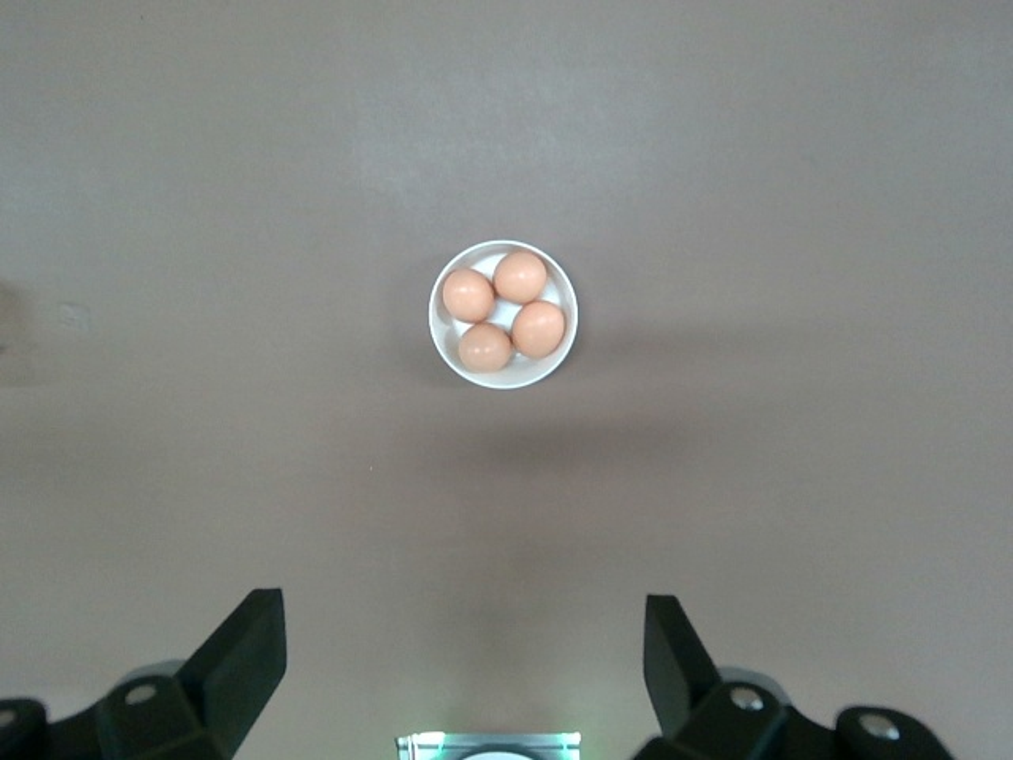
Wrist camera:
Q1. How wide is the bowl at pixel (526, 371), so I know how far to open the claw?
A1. roughly 119 millimeters

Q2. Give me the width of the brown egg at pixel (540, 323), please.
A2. roughly 38 millimeters

